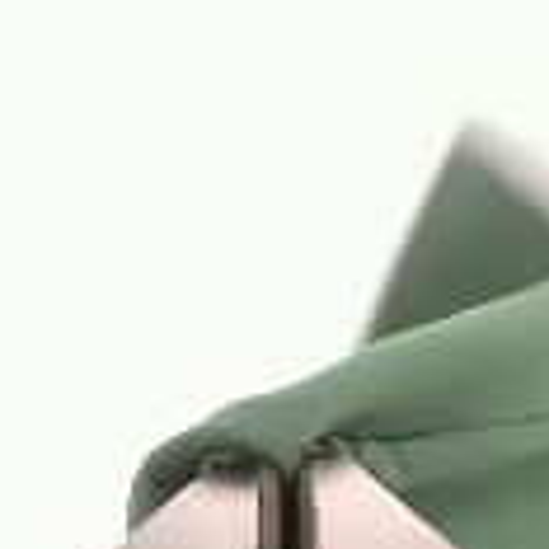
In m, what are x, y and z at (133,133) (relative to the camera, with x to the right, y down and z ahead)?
(-0.048, -0.048, 0.391)

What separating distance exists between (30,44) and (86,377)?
0.113 m

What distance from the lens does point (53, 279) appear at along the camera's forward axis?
38.0 cm

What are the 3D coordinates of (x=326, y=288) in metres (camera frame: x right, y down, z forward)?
(0.019, 0.005, 0.416)

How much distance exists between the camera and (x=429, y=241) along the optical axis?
1.406 feet

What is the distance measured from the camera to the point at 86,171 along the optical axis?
38.5cm

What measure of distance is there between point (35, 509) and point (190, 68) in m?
0.160

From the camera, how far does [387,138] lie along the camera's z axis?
0.427 metres

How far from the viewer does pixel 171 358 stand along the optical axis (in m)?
0.393

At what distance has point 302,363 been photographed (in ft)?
1.344

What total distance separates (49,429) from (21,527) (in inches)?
1.31

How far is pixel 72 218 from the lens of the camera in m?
0.383

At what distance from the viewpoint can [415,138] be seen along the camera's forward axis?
0.431 m

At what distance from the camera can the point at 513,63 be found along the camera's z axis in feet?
1.474

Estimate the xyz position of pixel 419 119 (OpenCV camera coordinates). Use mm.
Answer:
(56, -59, 433)

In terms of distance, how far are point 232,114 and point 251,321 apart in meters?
0.074

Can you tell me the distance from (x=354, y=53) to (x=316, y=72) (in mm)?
17

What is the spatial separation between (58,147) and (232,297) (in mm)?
80
